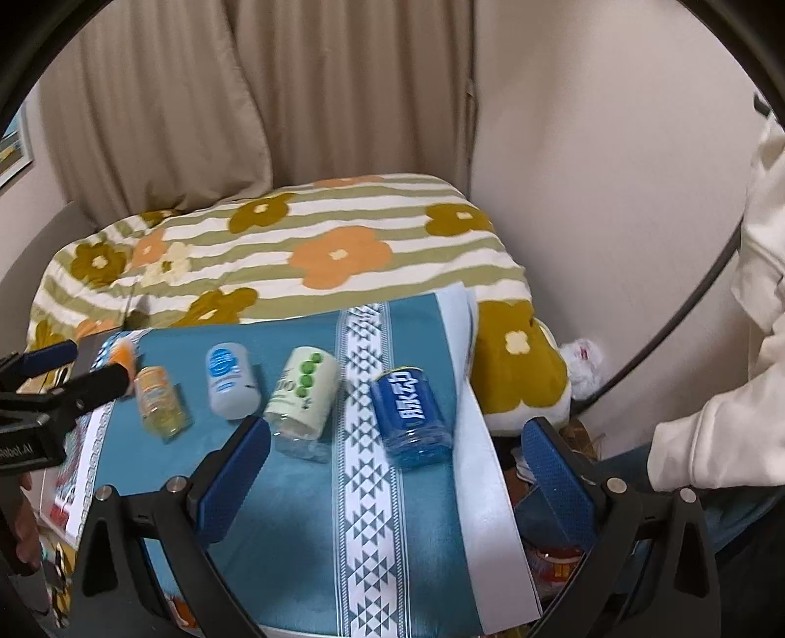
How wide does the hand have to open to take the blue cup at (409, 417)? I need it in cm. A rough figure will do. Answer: About 6 cm.
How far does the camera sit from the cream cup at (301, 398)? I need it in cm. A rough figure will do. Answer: About 28 cm.
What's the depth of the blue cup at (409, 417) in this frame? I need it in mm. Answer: About 263 mm.
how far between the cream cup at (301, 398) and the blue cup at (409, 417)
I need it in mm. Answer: About 106 mm.
